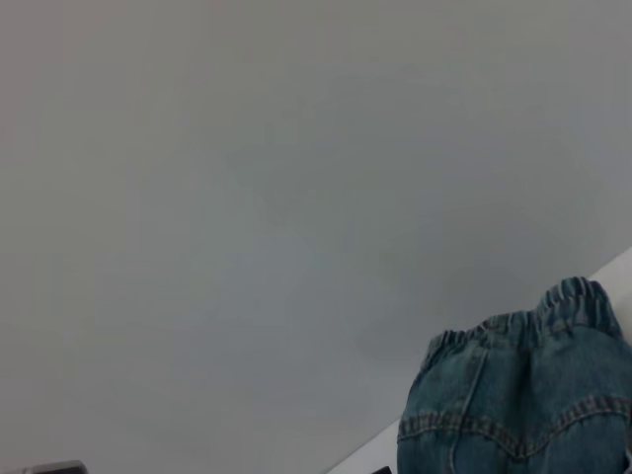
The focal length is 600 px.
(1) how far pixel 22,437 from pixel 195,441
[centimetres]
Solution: 28.1 cm.
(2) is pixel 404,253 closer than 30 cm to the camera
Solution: No.
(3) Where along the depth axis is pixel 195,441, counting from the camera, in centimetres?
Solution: 75.8 cm.
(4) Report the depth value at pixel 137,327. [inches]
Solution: 24.4 in.
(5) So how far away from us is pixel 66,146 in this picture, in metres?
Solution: 0.476 m.
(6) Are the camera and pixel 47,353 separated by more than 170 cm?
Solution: No.
